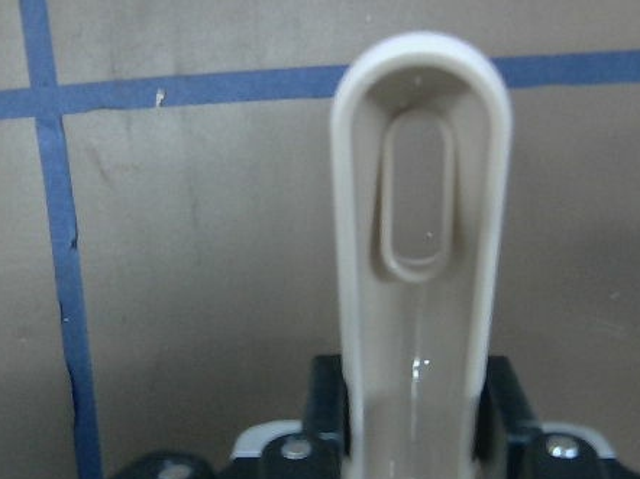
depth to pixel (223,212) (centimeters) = 22.9
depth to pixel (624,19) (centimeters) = 19.7
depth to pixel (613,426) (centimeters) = 21.3
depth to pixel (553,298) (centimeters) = 21.1
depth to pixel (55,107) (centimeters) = 23.5
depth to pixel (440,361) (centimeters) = 14.6
